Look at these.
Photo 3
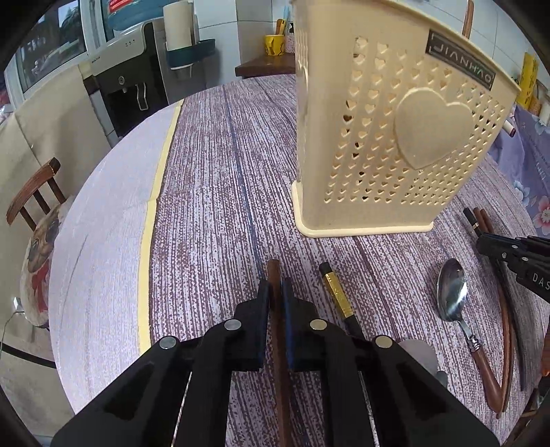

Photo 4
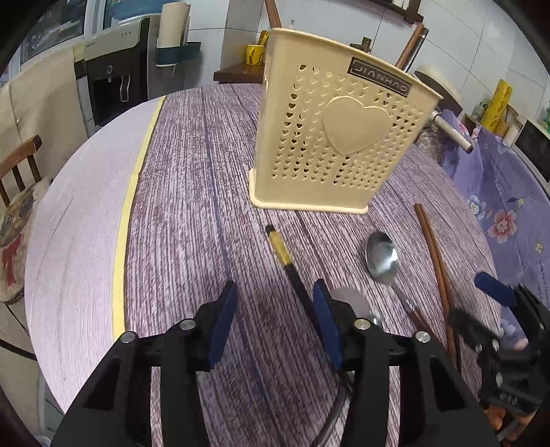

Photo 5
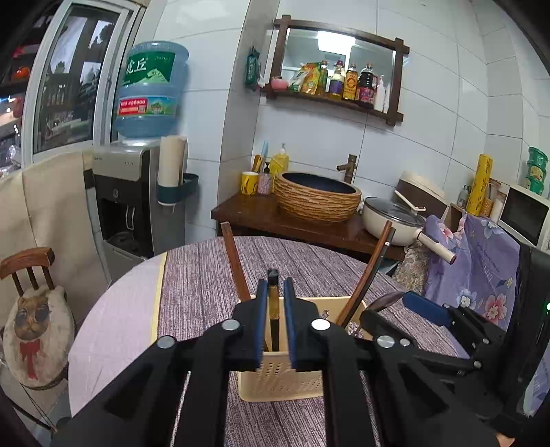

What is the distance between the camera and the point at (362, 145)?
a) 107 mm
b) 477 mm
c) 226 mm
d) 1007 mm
d)
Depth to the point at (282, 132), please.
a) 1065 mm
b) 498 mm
a)
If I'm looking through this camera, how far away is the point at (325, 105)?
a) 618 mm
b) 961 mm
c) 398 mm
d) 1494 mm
b)
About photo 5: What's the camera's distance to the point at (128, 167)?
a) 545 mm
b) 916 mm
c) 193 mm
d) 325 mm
a)
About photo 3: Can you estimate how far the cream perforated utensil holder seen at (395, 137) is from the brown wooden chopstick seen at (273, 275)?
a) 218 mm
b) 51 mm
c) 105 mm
c)
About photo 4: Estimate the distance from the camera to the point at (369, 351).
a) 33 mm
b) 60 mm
b)
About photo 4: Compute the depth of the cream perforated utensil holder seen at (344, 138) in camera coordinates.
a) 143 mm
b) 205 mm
a)
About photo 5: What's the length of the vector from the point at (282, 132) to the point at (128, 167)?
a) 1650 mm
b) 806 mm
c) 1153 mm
b)
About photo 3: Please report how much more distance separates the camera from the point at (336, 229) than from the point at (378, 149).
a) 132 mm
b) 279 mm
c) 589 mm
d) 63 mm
d)
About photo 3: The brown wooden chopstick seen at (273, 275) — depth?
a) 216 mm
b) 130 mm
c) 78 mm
b)
